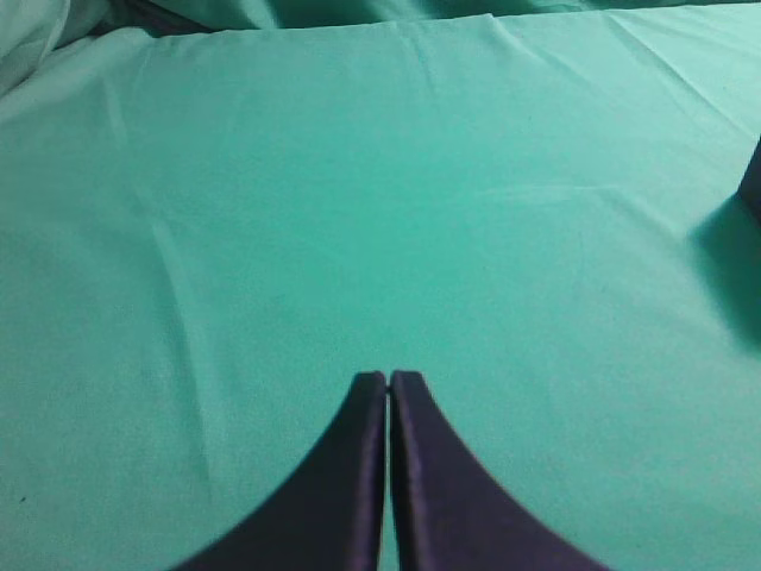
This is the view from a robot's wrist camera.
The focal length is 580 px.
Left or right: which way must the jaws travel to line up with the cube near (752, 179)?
right
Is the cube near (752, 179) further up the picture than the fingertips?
yes
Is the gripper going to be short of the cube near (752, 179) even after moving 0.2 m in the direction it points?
yes
